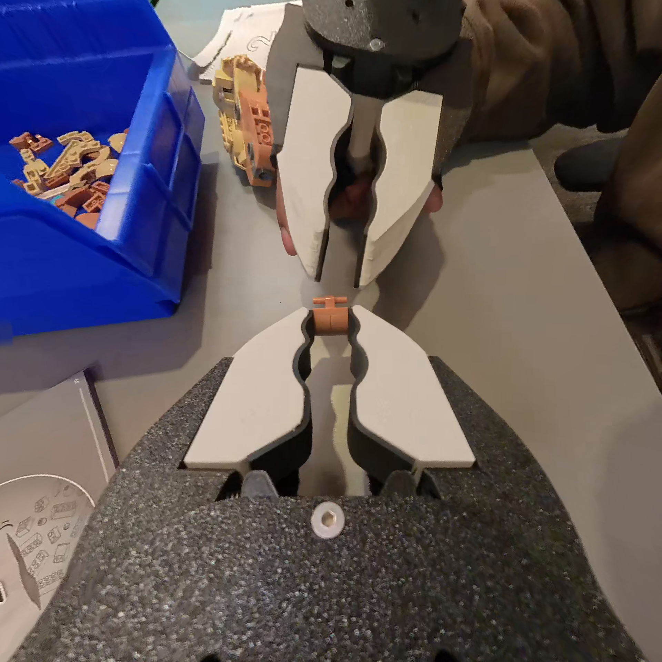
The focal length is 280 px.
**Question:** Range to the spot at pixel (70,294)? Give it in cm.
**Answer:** 15.6 cm

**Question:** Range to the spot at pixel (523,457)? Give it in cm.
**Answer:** 6.4 cm

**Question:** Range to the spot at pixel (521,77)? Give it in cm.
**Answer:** 21.5 cm

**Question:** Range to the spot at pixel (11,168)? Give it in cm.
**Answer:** 23.7 cm

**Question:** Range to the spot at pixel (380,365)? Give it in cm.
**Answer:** 9.0 cm

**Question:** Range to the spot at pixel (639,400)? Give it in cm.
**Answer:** 16.2 cm

